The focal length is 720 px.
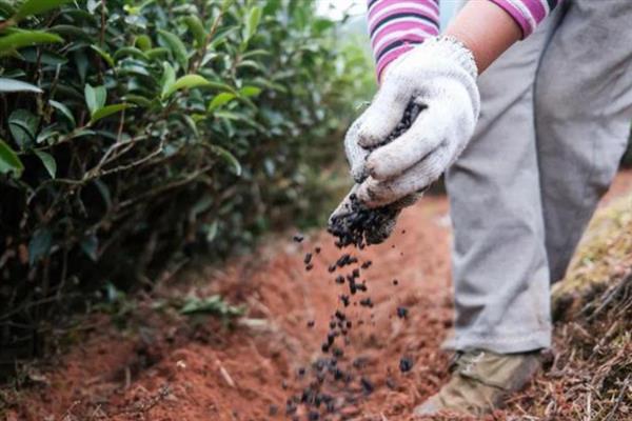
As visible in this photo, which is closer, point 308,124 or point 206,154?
point 206,154

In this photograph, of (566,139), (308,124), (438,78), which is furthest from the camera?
(308,124)

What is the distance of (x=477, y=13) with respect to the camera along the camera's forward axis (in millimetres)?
1575

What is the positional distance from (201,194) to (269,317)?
1.79 feet

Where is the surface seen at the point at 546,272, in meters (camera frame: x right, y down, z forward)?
(0.67, 0.18, 2.12)

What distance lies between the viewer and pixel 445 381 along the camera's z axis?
2.20 meters

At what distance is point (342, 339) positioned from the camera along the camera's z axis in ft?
9.02

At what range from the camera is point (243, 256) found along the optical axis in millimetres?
3414

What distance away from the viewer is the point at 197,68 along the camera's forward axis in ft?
6.40

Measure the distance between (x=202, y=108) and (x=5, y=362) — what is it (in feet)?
2.93

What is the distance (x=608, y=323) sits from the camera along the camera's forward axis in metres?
2.07

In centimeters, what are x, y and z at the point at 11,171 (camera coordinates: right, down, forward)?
(-73, -9, 174)

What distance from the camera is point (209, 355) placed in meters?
2.26

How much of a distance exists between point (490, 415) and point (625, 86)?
3.26 ft

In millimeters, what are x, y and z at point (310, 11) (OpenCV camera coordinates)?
(-22, -753, 2730)

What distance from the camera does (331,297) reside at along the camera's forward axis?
10.4ft

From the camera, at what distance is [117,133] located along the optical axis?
1.99 metres

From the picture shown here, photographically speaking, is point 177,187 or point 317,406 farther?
point 177,187

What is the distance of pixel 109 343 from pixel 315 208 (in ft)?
6.43

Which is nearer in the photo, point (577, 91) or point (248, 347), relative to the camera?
point (577, 91)

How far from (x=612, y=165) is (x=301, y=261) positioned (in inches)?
68.3

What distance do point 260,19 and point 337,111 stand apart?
4.23 feet

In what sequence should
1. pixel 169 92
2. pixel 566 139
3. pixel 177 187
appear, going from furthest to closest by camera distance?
pixel 177 187
pixel 566 139
pixel 169 92
